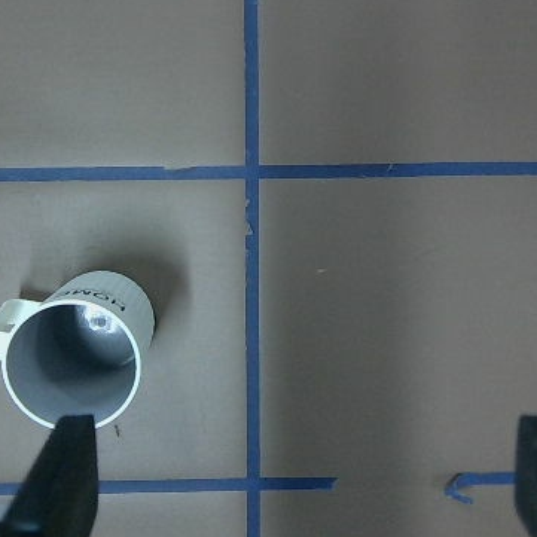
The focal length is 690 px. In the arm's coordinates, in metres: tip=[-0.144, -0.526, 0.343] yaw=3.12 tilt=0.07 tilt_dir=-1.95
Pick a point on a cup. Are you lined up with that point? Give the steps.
Cup: pixel (67, 350)
Going straight down, the gripper lands at: (257, 241)
Gap right in the image ≈ -0.141 m
Gap up in the image ≈ -0.077 m
Image right, in the arm's axes = (cos(yaw), sin(yaw)) = (cos(3.12), sin(3.12)) = (-1.000, 0.022)
Image up, in the arm's axes = (-sin(yaw), cos(yaw)) = (-0.022, -1.000)
Move = gap right × image right + gap up × image up = -0.141 × (-1.000, 0.022) + (-0.077) × (-0.022, -1.000) = (0.143, 0.074) m
Goal = tip + move = (-0.144, -0.526) + (0.143, 0.074) = (-0.001, -0.452) m
Length of the move = √(0.143² + 0.074²) = 0.161 m
Lined up (within 0.02 m)? 0.161 ≥ 0.02, so no
